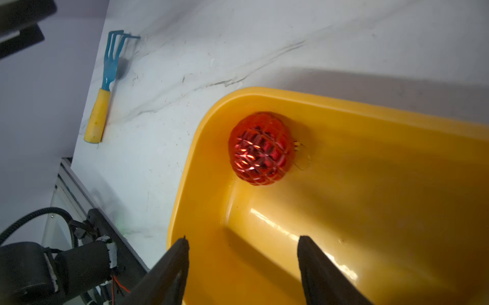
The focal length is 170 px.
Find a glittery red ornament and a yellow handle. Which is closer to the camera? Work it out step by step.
Glittery red ornament: at (262, 148), depth ≈ 13.3 cm
Yellow handle: at (98, 118), depth ≈ 32.5 cm
Compare the depths: 13.3 < 32.5
Answer: glittery red ornament
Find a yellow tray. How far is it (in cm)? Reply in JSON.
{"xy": [200, 132], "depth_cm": 13.5}
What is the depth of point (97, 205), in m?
0.34
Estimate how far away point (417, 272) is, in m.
0.12
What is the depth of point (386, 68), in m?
0.13
